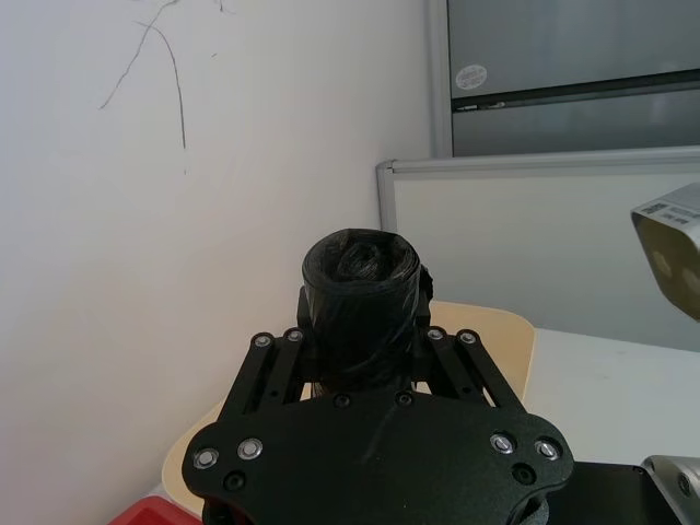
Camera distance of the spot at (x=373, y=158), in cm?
approx. 70 centimeters
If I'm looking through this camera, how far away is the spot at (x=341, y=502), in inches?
approx. 4 inches
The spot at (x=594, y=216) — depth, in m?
approx. 0.60 meters
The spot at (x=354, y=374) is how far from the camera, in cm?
approx. 15 centimeters
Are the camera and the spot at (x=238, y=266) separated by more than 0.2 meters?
yes
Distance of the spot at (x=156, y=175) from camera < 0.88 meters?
yes
